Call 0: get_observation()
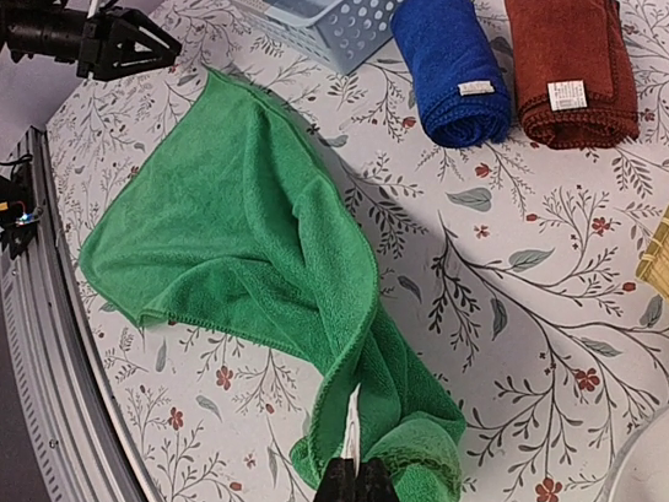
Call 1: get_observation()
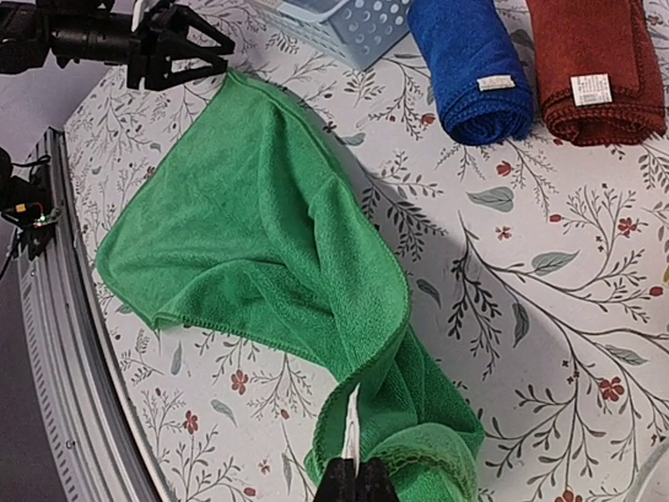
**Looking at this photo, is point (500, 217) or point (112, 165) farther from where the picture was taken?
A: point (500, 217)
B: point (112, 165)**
B

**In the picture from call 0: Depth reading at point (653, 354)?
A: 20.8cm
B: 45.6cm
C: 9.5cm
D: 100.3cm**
A

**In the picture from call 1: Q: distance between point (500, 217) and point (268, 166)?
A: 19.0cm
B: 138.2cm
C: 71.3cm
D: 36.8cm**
A

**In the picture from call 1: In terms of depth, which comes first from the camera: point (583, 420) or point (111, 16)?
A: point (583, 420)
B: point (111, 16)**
A

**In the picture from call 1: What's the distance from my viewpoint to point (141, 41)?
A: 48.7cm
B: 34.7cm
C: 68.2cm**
B

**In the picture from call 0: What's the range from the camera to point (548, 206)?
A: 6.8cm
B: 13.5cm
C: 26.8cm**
C

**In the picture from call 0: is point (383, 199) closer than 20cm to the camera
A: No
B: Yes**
A

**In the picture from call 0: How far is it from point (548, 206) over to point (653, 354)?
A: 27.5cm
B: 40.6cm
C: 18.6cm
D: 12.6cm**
D

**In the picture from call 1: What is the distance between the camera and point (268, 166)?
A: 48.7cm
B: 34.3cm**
B

